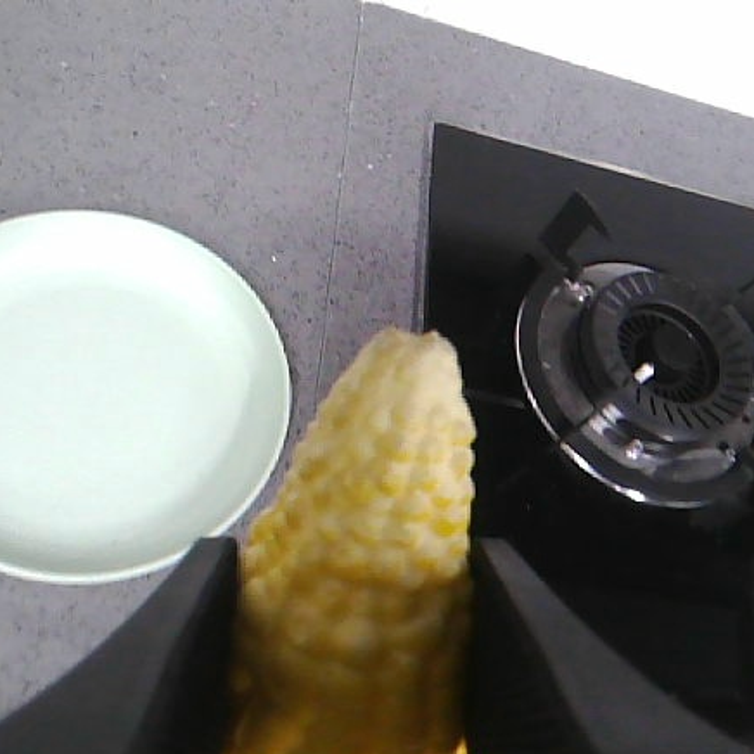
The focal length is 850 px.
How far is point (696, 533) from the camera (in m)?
0.503
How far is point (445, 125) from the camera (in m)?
0.596
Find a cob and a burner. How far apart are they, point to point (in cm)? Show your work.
Cob: pixel (351, 626), depth ≈ 10.1 cm
Burner: pixel (649, 381), depth ≈ 50.9 cm
Difference in the image plane ≈ 17.8 cm
Depth difference = 50.9 − 10.1 = 40.8 cm
Total distance = √(difference in the image plane² + depth difference²) = √(17.8² + 40.8²) = 44.5 cm
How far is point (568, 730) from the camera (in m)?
0.073
